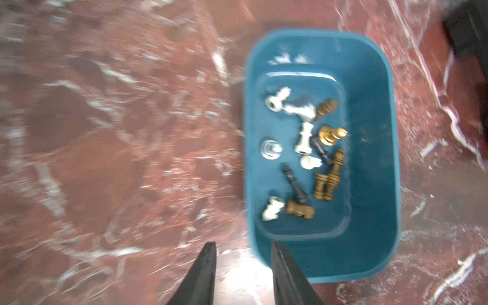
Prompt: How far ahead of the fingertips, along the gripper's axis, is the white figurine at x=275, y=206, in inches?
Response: Approx. 4.2 in.

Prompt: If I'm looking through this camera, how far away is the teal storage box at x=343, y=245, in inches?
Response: Approx. 8.6 in.

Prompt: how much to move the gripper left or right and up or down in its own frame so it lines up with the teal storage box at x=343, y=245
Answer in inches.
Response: Right 5.0 in, down 4.4 in.

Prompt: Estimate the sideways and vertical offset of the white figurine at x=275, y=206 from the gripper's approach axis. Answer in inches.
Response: Right 1.6 in, down 2.8 in.

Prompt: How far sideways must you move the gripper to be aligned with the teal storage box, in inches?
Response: Right 5.0 in.

